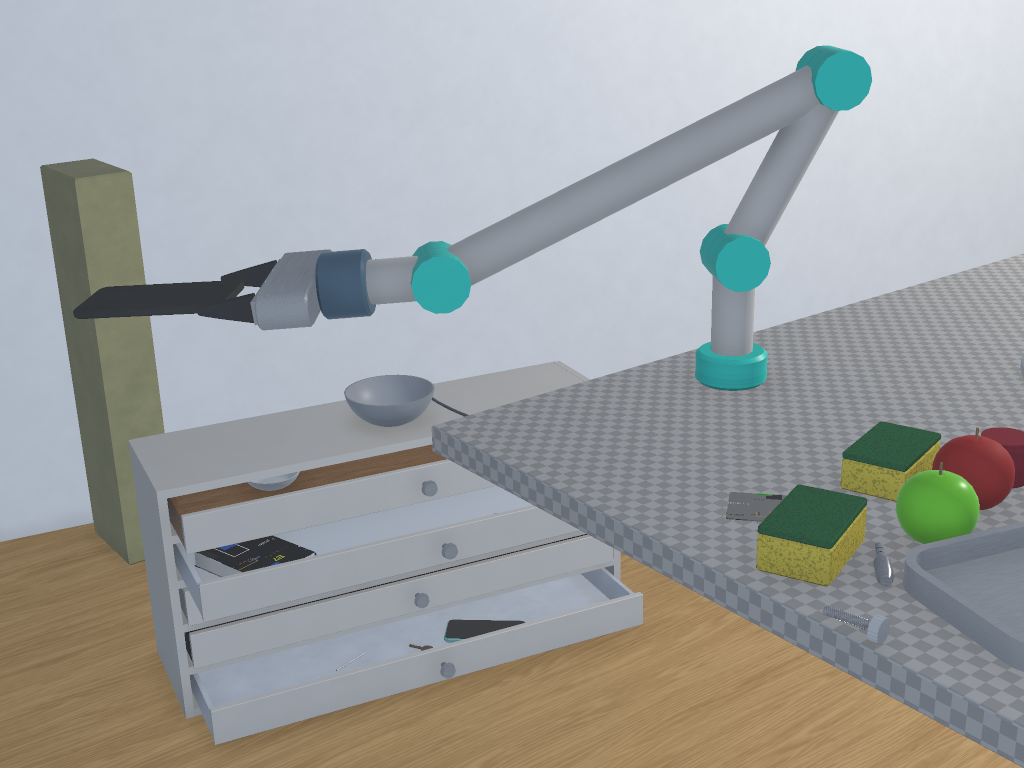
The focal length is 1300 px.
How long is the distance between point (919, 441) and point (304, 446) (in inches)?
52.59

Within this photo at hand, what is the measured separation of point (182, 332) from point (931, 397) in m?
2.004

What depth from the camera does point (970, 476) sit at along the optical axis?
1.074 m

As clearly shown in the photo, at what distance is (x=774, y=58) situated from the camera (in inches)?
135.51

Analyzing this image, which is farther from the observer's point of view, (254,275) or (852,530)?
(254,275)

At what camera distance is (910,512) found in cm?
102.8

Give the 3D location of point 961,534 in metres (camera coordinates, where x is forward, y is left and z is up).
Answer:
(1.022, -0.353, -0.118)

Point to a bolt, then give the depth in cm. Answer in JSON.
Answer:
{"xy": [872, 626], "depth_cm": 90.5}

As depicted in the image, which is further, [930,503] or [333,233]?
[333,233]

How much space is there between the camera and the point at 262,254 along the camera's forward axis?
299.4 centimetres

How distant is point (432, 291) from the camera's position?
1.276m

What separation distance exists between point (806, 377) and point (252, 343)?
187.1 centimetres

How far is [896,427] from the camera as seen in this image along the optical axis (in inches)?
46.88

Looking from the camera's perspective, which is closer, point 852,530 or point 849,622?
point 849,622

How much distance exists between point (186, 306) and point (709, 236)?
1.799 feet

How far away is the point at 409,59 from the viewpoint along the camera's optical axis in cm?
300.8

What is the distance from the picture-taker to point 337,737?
7.213ft

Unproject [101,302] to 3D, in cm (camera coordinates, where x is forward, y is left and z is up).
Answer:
(132.5, 41.8, 8.3)

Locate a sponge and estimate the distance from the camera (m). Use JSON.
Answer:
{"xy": [811, 534], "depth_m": 0.988}
